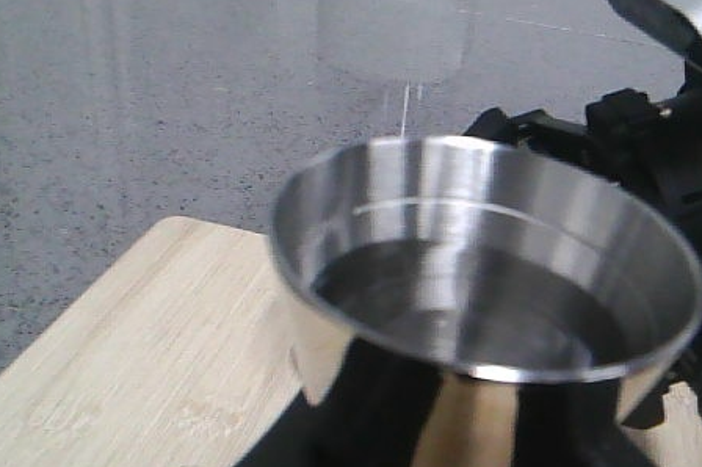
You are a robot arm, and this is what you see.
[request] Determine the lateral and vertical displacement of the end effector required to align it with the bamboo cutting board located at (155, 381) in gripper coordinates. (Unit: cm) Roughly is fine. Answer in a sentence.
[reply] It's 9 cm to the left and 7 cm down in the gripper's frame.
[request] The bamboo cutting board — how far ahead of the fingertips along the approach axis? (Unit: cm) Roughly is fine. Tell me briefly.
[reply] 12 cm in the pointing direction.
